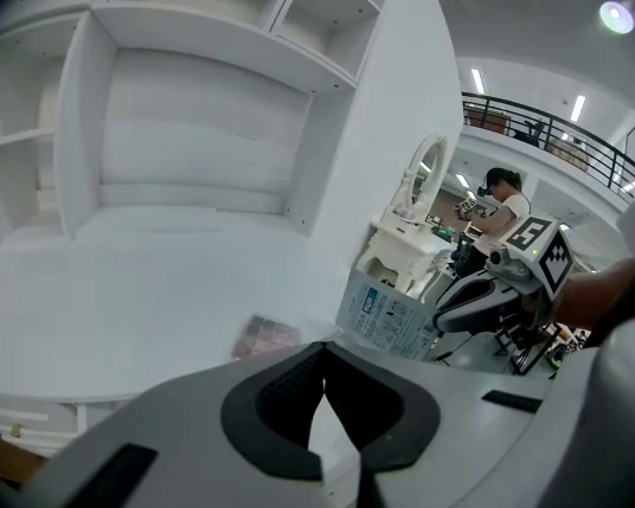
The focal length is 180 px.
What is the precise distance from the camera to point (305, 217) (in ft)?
2.17

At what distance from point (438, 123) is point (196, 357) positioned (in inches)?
74.73

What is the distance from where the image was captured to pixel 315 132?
57.9 cm

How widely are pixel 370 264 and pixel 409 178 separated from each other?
73.6 centimetres

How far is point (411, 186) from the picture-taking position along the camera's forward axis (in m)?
1.25

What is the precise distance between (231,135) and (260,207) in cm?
29.3

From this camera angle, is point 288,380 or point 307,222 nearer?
point 288,380

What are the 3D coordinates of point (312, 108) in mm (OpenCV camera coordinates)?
(-23, -564, 582)

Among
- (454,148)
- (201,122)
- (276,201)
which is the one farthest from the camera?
(454,148)

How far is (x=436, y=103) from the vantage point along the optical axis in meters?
0.97

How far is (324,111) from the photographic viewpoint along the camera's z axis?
21.04 inches

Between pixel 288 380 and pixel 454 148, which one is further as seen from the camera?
pixel 454 148

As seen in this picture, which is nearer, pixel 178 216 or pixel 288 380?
pixel 288 380

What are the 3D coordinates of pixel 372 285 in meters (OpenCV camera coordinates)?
(0.077, 0.045, 0.243)

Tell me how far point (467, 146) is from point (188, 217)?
4495 mm

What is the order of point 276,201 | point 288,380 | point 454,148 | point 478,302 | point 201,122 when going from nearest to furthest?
1. point 288,380
2. point 478,302
3. point 201,122
4. point 276,201
5. point 454,148

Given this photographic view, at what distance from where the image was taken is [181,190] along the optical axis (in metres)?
0.50

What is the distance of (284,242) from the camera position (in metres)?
0.54

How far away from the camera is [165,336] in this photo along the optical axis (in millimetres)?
182

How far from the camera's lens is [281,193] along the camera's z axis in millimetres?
735

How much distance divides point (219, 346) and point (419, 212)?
1.89m

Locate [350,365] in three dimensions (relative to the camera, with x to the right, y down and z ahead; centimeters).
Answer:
(1.6, 5.5, 7.9)
